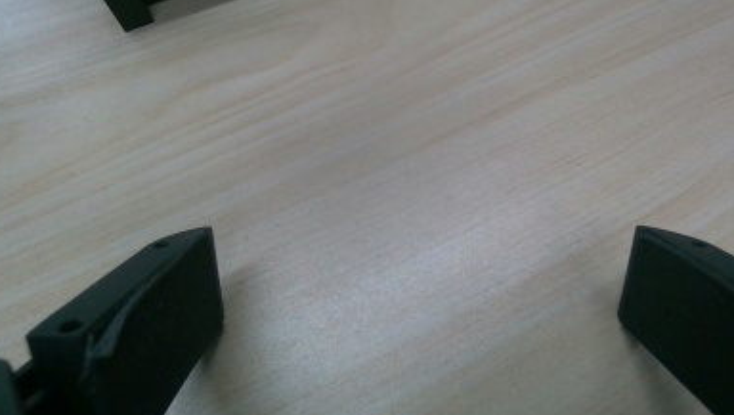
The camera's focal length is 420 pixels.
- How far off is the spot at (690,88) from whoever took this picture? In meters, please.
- 0.128 meters
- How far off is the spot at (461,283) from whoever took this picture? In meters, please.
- 0.101 meters
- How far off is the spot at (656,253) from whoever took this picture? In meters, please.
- 0.072 meters
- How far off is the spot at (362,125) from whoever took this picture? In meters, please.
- 0.123 meters
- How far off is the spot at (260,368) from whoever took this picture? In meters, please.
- 0.093 meters
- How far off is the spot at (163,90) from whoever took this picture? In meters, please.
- 0.131 meters
